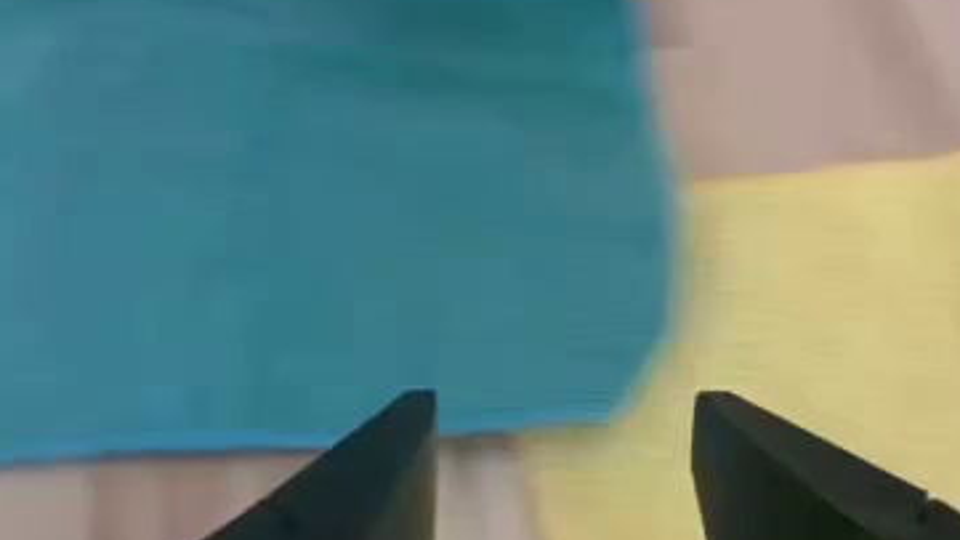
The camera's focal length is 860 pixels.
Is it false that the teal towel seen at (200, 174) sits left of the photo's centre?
No.

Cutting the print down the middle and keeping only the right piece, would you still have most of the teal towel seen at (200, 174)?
No.

